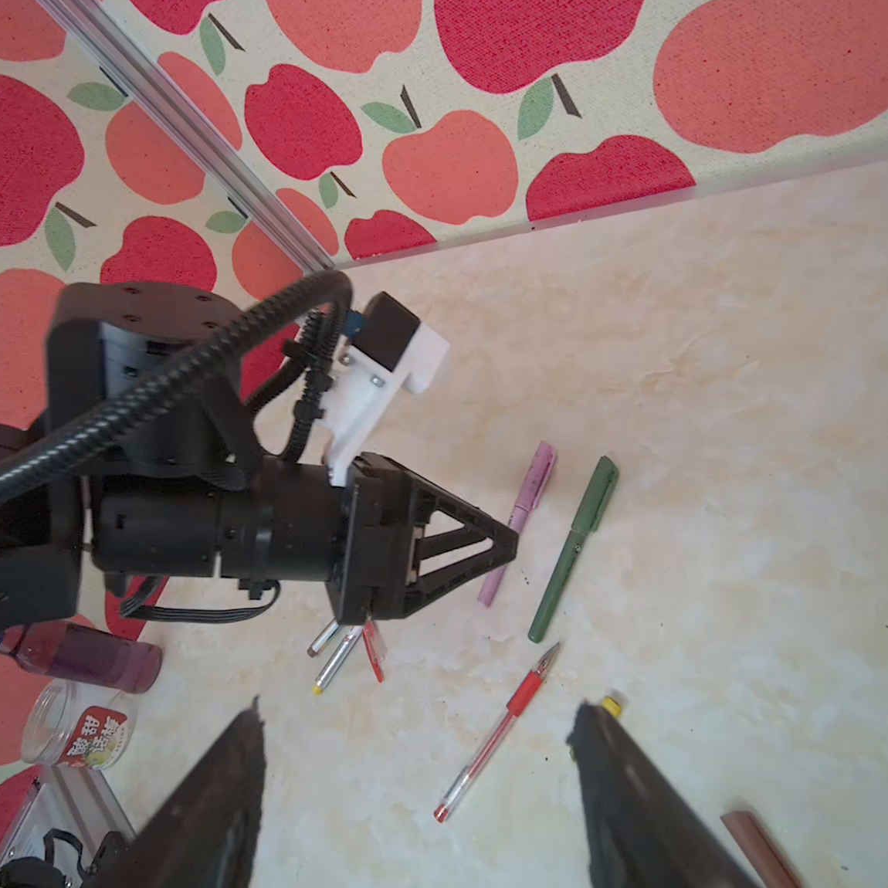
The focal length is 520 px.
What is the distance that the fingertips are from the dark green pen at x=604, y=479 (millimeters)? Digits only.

327

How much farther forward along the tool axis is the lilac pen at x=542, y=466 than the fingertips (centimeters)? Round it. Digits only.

31

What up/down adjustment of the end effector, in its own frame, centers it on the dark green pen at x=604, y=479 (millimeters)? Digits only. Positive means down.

112

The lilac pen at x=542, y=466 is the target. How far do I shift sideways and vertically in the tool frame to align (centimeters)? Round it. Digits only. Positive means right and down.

11, 12

